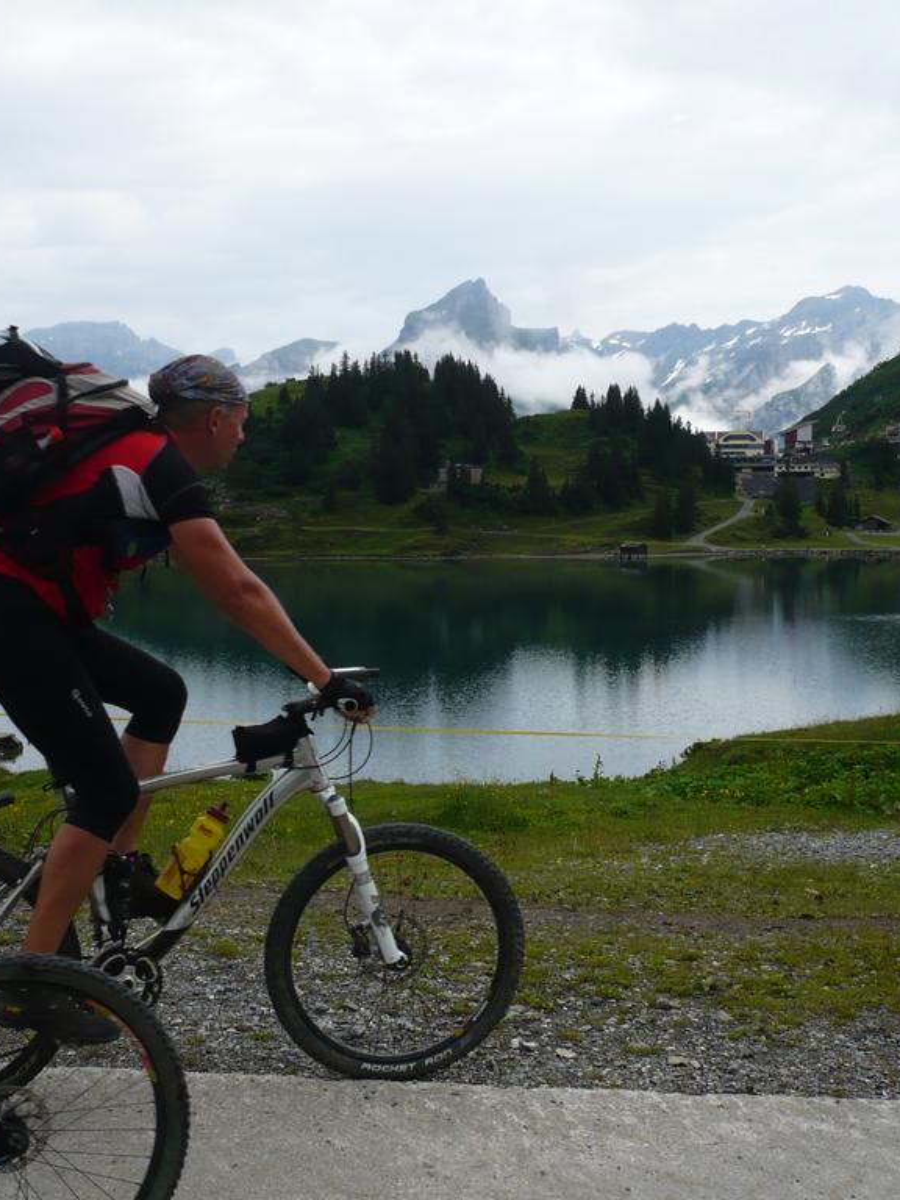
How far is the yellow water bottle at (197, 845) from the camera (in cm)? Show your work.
Edges: (227, 804), (163, 892)
Real size ≈ 43.4 cm
Size in the image = √((227 - 163)² + (892 - 804)²) = 109 px
Focal length ≈ 1180 px
Depth = focal length · real size / size in the image = 1180 · 43.4 / 109 = 469.8 cm
